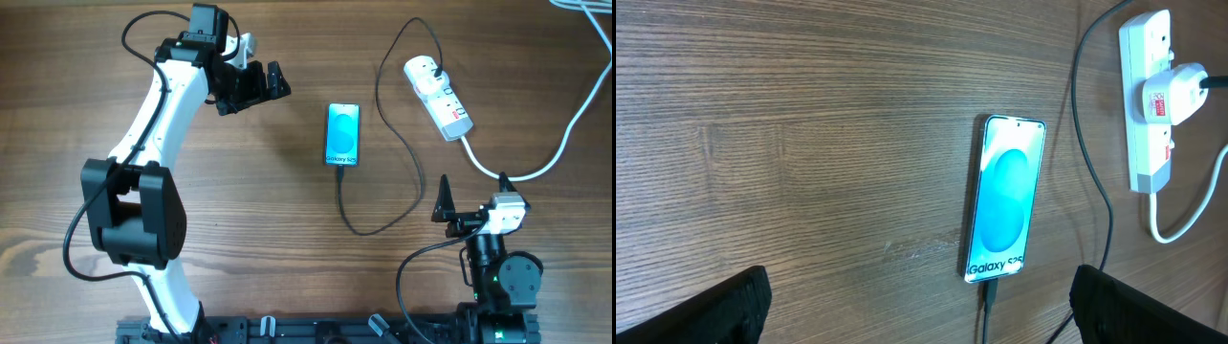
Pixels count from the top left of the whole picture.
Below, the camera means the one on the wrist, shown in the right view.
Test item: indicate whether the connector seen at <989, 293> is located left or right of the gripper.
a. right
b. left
a.
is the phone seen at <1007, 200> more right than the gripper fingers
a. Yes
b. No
a.
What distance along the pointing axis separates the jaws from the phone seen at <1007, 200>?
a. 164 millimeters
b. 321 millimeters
a.
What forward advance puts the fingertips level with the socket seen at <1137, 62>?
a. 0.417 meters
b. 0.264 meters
b.
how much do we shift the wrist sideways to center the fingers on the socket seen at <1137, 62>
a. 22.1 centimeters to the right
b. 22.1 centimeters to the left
a.
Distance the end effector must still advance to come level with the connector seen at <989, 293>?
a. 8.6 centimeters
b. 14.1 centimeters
b.
